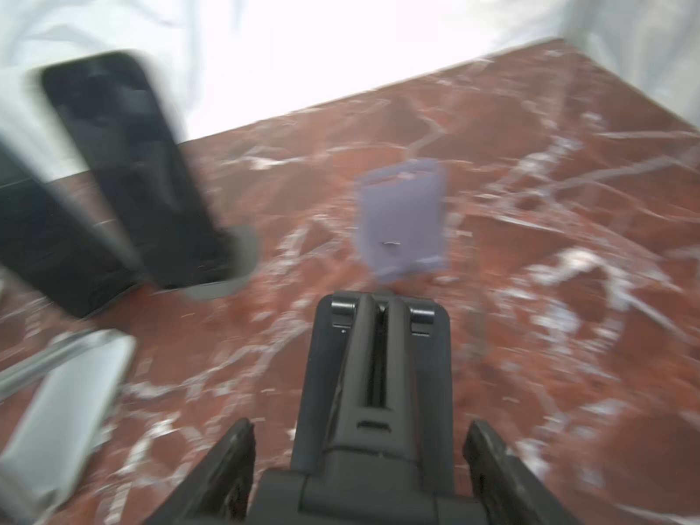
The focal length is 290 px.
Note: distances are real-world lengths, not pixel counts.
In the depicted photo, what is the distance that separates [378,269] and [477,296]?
0.259 feet

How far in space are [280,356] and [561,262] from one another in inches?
9.06

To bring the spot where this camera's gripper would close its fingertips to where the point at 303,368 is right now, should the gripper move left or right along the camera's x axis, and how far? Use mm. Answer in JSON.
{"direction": "left", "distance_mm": 35}

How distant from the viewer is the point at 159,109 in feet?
0.597

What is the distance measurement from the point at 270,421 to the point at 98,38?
478 mm

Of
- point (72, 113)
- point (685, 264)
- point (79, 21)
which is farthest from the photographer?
point (79, 21)

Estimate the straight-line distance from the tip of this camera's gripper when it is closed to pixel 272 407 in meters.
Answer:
0.136

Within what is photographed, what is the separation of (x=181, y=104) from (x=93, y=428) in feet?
1.323

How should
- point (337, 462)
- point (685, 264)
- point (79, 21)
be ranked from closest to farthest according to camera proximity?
point (337, 462)
point (685, 264)
point (79, 21)

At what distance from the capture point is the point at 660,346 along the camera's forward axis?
0.184 m

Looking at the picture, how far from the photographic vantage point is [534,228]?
249 millimetres

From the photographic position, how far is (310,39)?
40.9cm

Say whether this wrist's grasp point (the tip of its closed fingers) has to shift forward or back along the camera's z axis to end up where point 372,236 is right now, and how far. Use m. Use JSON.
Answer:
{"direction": "forward", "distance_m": 0.125}

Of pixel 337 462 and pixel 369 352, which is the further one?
pixel 369 352

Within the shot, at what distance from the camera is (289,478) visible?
0.209 ft

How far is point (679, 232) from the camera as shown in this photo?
0.223m

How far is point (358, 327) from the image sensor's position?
0.116 m

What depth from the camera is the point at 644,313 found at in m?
0.196

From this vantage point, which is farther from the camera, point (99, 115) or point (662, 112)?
point (662, 112)

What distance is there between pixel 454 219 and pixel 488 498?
0.232 metres

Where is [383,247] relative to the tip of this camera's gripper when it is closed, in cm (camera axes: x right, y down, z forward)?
(2.5, -6.1, 13.3)

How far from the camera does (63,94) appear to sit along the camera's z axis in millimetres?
176

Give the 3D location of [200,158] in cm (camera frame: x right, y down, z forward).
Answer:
(-20.3, -13.3, 41.0)

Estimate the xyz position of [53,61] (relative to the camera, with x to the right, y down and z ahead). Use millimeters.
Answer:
(-377, -239, 387)

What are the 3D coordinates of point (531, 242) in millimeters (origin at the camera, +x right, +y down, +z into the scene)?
(151, -15, 243)

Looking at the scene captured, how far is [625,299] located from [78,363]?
425 millimetres
